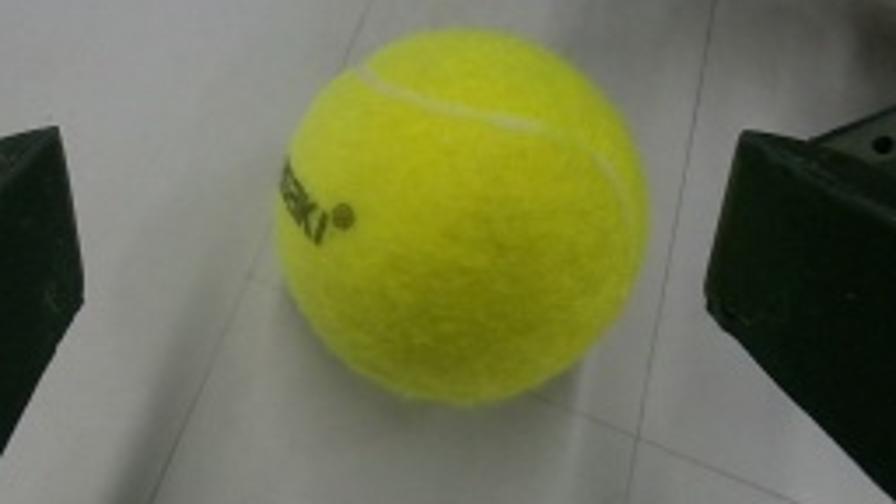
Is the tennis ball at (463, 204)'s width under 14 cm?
Yes
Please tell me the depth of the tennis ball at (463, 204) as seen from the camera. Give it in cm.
11.2 cm from the camera.
